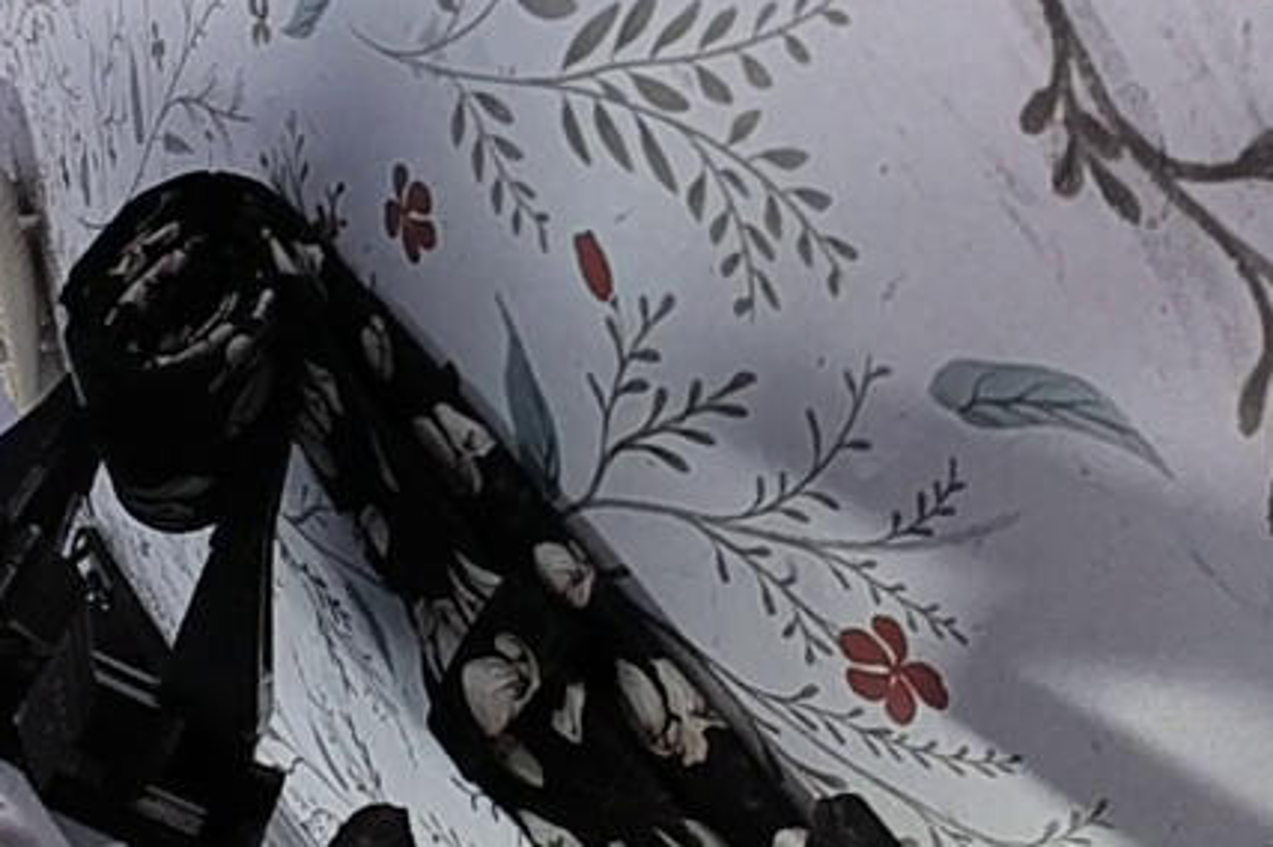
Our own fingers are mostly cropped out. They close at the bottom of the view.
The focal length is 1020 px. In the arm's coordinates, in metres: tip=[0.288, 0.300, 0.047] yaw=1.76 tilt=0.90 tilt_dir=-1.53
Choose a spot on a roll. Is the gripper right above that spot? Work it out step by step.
Roll: pixel (189, 344)
Where the gripper would land: (840, 688)
Gap right in the picture ≈ -0.136 m
Gap up in the picture ≈ 0.016 m
Picture right, in the arm's axes = (cos(yaw), sin(yaw)) = (cos(1.76), sin(1.76)) = (-0.188, 0.982)
Picture up, in the arm's axes = (-sin(yaw), cos(yaw)) = (-0.982, -0.188)
Move = gap right × picture right + gap up × picture up = -0.136 × (-0.188, 0.982) + 0.016 × (-0.982, -0.188) = (0.010, -0.137) m
Goal = tip + move = (0.288, 0.300) + (0.010, -0.137) = (0.298, 0.163) m
Length of the move = √(0.010² + (-0.137)²) = 0.137 m
Lined up (within 0.02 m)? 0.137 ≥ 0.02, so no
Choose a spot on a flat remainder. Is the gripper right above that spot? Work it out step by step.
Flat remainder: pixel (591, 651)
Where the gripper would land: (840, 688)
Gap right in the picture ≈ -0.042 m
Gap up in the picture ≈ -0.014 m, ignoring height (the point only appears above the landing spot because of the viewpoint)
Picture right, in the arm's axes = (cos(yaw), sin(yaw)) = (cos(1.76), sin(1.76)) = (-0.188, 0.982)
Picture up, in the arm's axes = (-sin(yaw), cos(yaw)) = (-0.982, -0.188)
Move = gap right × picture right + gap up × picture up = -0.042 × (-0.188, 0.982) + (-0.014) × (-0.982, -0.188) = (0.022, -0.039) m
Goal = tip + move = (0.288, 0.300) + (0.022, -0.039) = (0.310, 0.261) m
Length of the move = √(0.022² + (-0.039)²) = 0.045 m
Lined up (within 0.02 m)? 0.045 ≥ 0.02, so no
